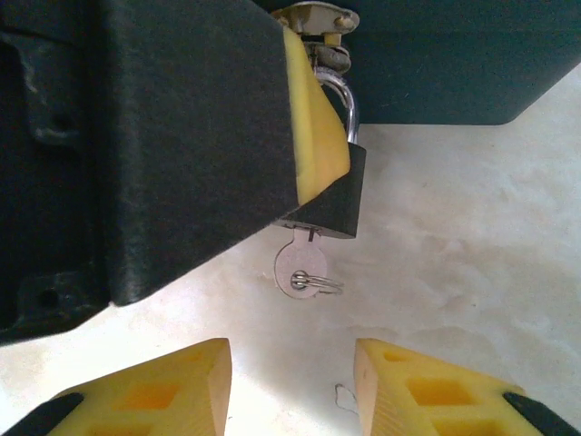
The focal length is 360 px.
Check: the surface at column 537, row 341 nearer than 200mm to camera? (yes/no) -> yes
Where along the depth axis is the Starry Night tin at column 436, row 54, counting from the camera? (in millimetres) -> ~100mm
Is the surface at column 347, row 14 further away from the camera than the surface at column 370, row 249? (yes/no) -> no
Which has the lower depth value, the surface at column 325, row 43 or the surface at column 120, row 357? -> the surface at column 325, row 43
